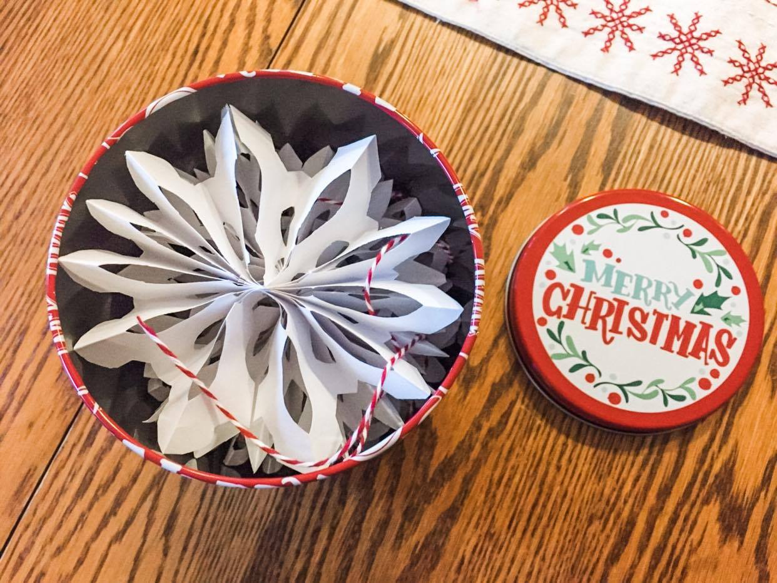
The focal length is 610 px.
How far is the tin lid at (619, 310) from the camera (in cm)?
33.8
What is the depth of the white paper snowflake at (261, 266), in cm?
23.9
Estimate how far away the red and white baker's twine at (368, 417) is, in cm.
22.3
